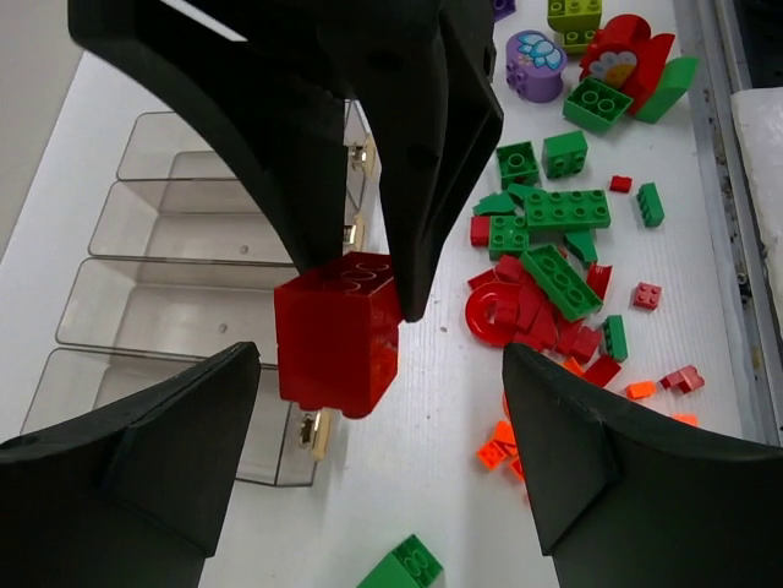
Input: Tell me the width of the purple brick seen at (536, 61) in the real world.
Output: 5.1 cm
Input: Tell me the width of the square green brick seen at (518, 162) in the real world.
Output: 2.9 cm
